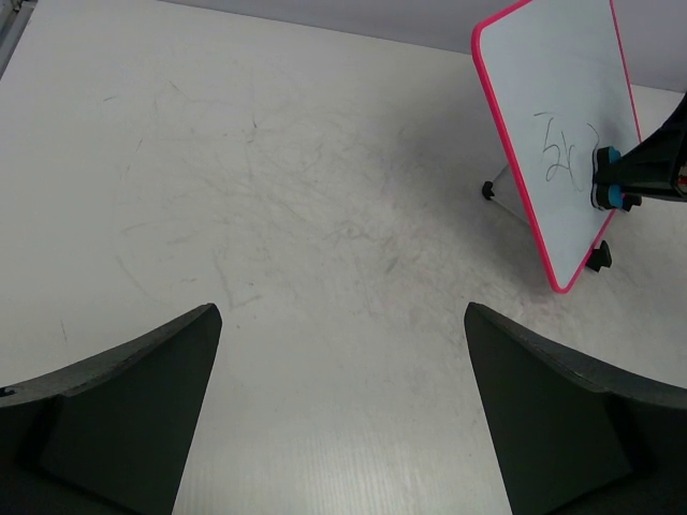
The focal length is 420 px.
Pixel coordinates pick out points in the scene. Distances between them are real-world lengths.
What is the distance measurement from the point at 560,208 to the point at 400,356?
8.89 inches

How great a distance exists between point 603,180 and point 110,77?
578 mm

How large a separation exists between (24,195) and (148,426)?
0.390 metres

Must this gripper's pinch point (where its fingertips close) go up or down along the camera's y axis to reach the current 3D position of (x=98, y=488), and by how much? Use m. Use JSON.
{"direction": "down", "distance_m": 0.025}

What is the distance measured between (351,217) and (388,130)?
0.160 m

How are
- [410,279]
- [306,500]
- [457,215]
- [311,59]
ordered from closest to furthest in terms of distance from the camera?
1. [306,500]
2. [410,279]
3. [457,215]
4. [311,59]

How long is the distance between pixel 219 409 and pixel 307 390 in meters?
0.071

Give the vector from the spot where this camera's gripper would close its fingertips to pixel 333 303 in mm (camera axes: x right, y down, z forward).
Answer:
(-10, 19, 247)

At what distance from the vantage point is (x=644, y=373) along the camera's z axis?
1.445 ft

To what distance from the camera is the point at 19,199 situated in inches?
14.83

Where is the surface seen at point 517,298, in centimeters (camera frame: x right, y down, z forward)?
(18.5, 3.7, 45.1)

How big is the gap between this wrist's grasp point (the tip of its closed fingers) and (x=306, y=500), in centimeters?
22.5

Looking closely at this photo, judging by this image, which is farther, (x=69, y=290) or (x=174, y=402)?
(x=69, y=290)

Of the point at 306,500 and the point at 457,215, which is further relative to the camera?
the point at 457,215

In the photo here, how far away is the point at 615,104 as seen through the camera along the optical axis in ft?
1.758

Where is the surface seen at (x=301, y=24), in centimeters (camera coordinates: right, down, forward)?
(-6.8, -36.5, 63.5)

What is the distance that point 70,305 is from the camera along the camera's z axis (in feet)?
1.113

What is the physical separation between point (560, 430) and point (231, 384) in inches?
11.58

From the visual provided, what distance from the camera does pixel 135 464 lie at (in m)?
0.090

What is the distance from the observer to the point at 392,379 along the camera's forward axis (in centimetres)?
37.1

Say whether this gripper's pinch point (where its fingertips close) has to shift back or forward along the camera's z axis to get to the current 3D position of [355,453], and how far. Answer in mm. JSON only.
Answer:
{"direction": "forward", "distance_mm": 183}

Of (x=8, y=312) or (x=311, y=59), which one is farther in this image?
(x=311, y=59)

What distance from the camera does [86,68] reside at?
0.478m

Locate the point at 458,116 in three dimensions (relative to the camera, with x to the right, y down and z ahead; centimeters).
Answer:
(16.1, -21.1, 59.9)

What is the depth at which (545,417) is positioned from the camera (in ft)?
0.297

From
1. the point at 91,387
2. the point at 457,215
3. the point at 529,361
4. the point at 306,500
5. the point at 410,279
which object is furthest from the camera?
the point at 457,215

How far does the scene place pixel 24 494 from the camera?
0.063m
